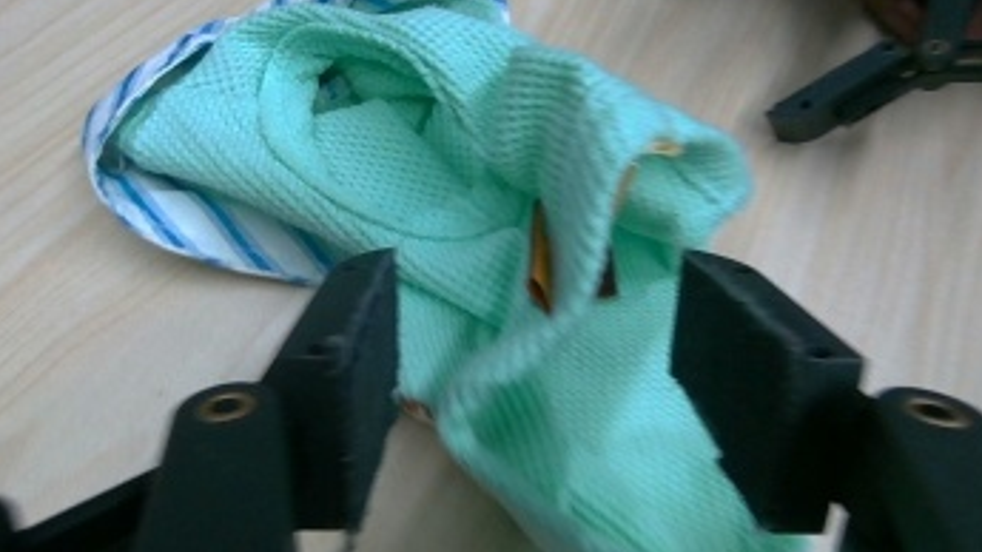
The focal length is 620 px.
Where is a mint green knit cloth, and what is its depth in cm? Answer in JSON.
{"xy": [394, 126], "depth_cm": 16.2}
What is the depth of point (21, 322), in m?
0.149
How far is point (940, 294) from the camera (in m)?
0.194
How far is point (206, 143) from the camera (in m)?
0.154
